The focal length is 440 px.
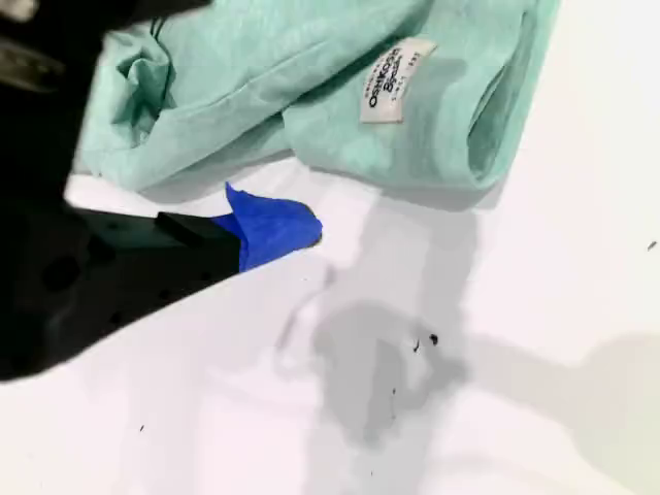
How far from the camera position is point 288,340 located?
180mm

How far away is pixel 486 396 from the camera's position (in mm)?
137

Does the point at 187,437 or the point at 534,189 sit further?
the point at 187,437

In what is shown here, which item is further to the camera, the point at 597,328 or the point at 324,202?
the point at 324,202

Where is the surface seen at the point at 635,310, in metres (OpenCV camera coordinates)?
(0.074, 0.021, 0.119)

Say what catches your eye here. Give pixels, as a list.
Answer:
- tshirt [308,83]
- white label [387,83]

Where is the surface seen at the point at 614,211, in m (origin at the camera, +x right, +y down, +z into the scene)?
(0.071, -0.008, 0.123)

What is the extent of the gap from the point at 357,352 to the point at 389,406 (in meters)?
0.02

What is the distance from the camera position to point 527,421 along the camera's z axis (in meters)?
0.13

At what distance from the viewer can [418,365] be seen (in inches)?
5.86

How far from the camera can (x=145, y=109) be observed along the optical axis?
0.637ft

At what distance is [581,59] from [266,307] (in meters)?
0.15

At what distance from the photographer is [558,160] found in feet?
0.43

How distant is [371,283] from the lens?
16.0cm

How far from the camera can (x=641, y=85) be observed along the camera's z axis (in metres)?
0.12

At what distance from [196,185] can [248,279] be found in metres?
0.06

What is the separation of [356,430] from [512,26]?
151mm
